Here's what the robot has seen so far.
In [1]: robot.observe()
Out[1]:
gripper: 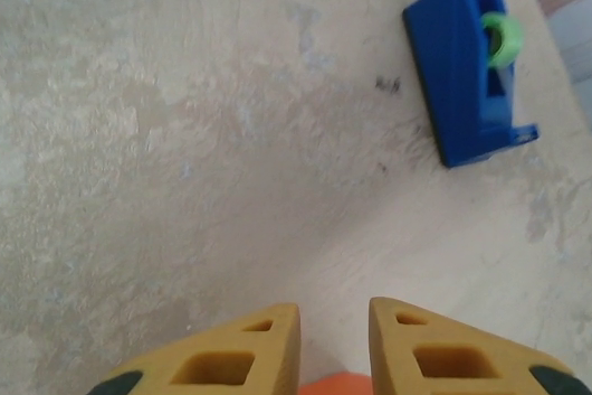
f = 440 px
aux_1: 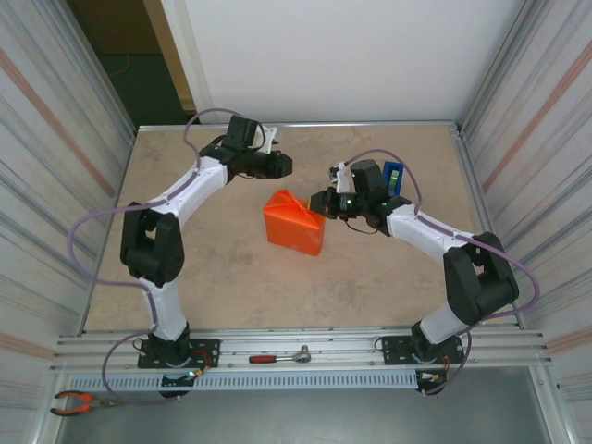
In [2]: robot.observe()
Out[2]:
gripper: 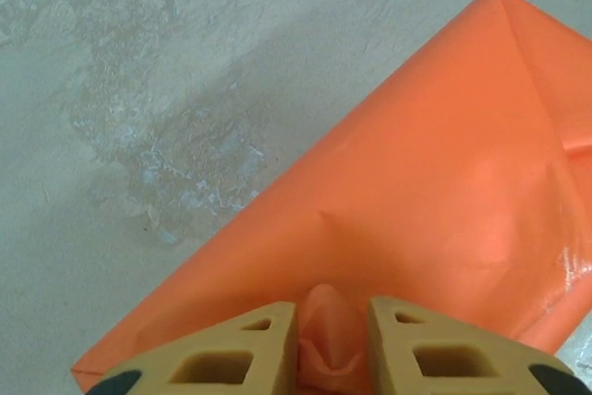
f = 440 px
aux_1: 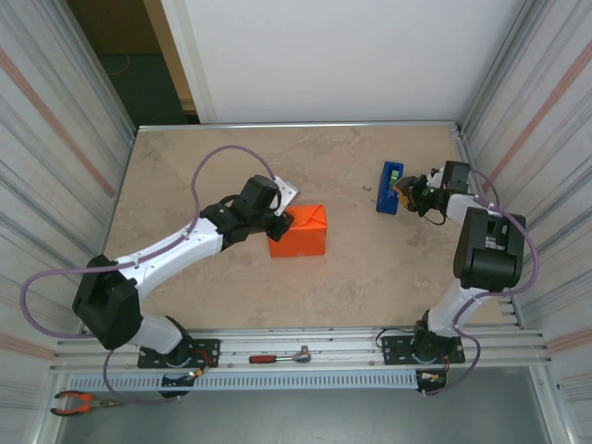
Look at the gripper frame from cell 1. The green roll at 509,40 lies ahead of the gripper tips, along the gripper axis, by 287 mm.
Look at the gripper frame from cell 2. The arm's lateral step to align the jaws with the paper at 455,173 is 28 mm to the right.
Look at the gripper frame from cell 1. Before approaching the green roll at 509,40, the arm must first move 144 mm to the right and 4 mm up.
